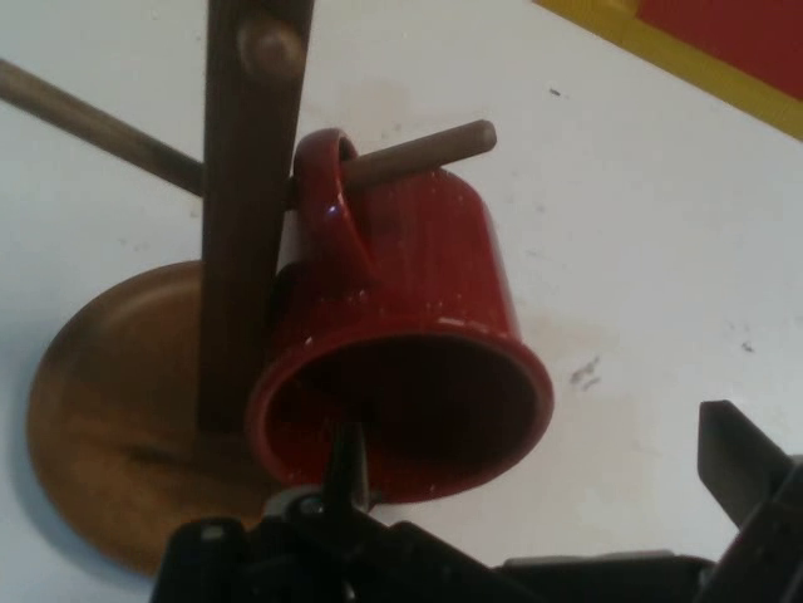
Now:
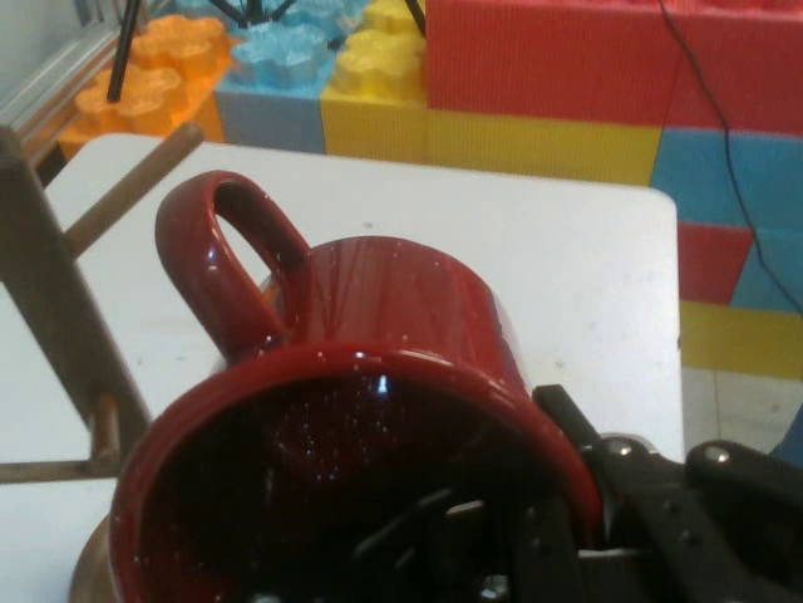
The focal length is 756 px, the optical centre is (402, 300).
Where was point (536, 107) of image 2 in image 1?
[760, 66]
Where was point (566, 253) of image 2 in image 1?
[785, 222]
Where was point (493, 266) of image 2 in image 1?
[693, 201]
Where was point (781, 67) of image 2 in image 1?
out of view
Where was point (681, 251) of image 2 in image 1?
out of view
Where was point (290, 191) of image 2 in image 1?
[473, 21]
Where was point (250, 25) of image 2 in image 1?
out of view
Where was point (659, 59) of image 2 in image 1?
out of view
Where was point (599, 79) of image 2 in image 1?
out of view
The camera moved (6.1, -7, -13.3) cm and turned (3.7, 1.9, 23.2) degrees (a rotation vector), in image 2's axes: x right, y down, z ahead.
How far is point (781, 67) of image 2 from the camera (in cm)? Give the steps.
Same point in image 1: out of view, so can't triangulate
Estimated depth ~ 86.5 cm
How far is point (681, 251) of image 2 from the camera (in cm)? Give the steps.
Same point in image 1: out of view, so can't triangulate
Estimated depth ~ 107.2 cm
